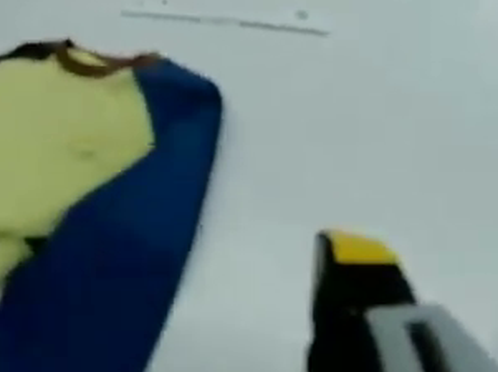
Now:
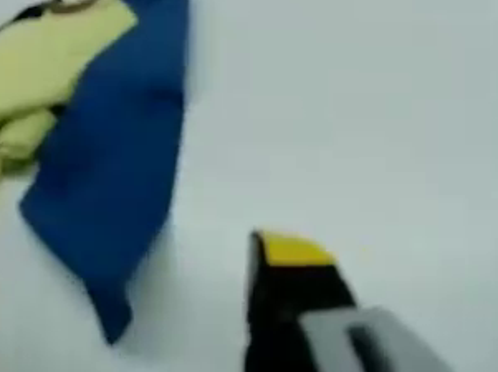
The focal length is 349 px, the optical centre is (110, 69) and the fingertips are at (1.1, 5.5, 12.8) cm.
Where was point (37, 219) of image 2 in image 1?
out of view
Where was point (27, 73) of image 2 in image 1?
[11, 154]
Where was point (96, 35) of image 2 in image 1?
[101, 134]
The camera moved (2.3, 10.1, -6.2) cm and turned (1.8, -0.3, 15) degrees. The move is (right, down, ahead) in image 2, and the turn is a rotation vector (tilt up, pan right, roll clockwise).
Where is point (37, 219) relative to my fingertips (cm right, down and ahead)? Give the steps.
Match in image 1: out of view, so can't triangulate
Depth by eye ≈ 20.3 cm
Right of the camera ≈ -4.6 cm
Down from the camera ≈ 9.5 cm
Offset = (right, down, depth) - fingertips = (-4.6, 9.5, 20.3) - (1.1, 5.5, 12.8) = (-5.7, 4.0, 7.5) cm
Is that point where the fingertips would close? no
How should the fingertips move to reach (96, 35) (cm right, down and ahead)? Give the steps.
Match in image 1: (101, 134)
Lens distortion: small
Corrected for the turn = (101, 134) rotated by (-1.8, 0.3, -15) degrees = (121, 145)
Disparity in y = 145 - 35 = 110 px
Pixels from centre = 145 - 69 = 76 px
Depth = (focal length * move down - pixels from centre * move ahead) / disparity = (349 * 10.1 - 76 * (-6.2)) / 110 = (3524.9 - (-471.2)) / 110 = 3996.1 / 110 = 36.3 cm
Right of the camera = (x - centre x) * depth / focal length = (96 - 110) * 36.3 / 349 = -1.5 cm
Down from the camera = (y - centre y) * depth / focal length = (35 - 69) * 36.3 / 349 = -3.5 cm
Offset = (right, down, depth) - fingertips = (-1.5, -3.5, 36.3) - (1.1, 5.5, 12.8) = (-2.6, -9.0, 23.5) cm
Is that point where the fingertips would close? no
